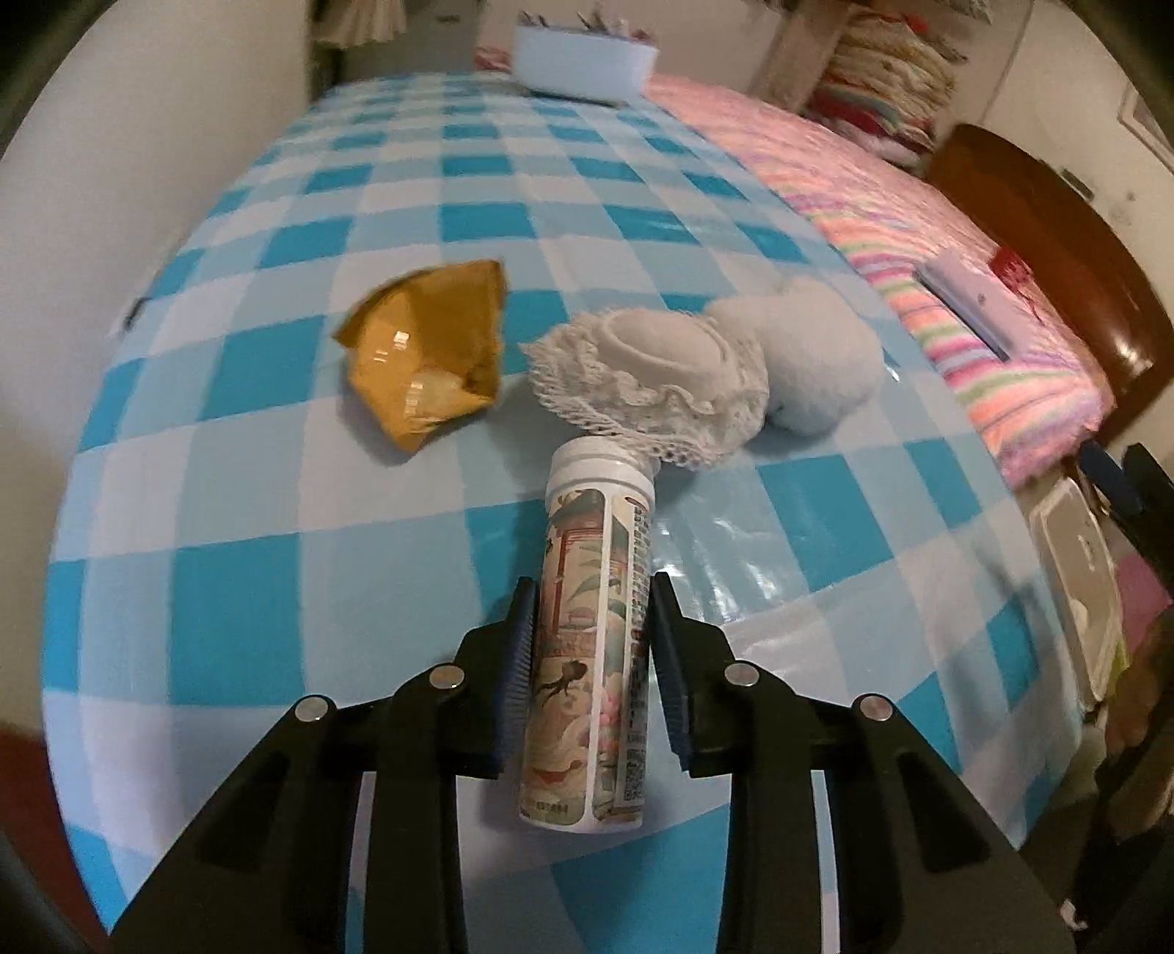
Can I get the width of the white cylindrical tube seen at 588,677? Maybe 2.6 centimeters.
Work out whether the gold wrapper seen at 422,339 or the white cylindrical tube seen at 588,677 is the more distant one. The gold wrapper is the farther one.
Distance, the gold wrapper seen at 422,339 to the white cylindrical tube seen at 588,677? Approximately 13.3 centimeters.
